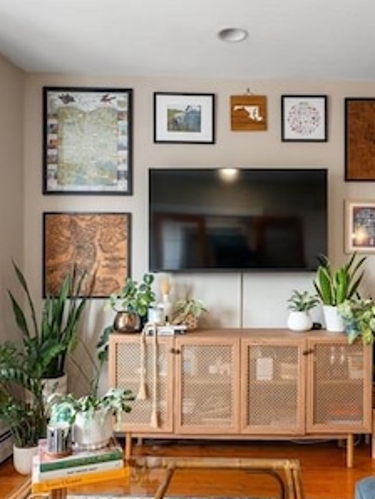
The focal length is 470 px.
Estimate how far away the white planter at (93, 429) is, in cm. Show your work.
Opposite edges: (71, 429), (114, 429)
Real size ~ 15.3 cm
Size in the image = 114 - 71 = 43 px
Depth = focal length * real size / size in the image = 470 * 15.3 / 43 = 167.2 cm
